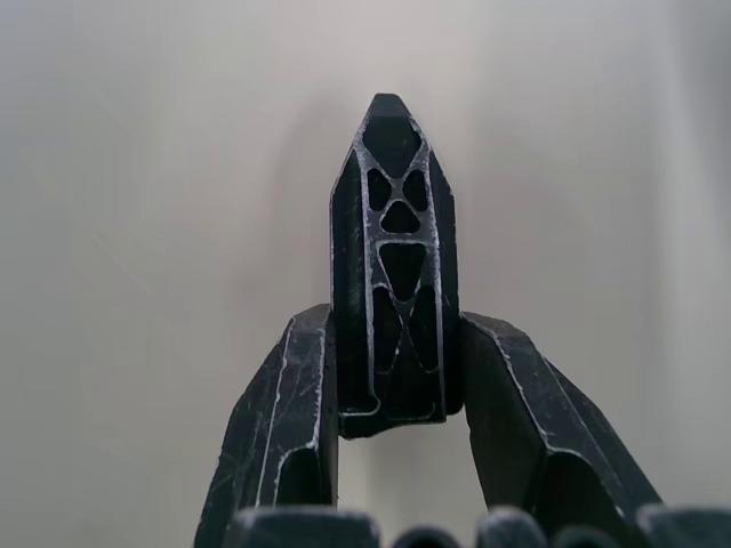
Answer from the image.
Estimate the distance between the camera and the spot at pixel [651, 304].
Answer:
Around 11.8cm.
Estimate the distance between the camera and the spot at pixel [669, 393].
Answer:
Around 11.3cm.
Estimate the distance between the camera and the spot at pixel [673, 38].
Answer:
Around 13.4cm.
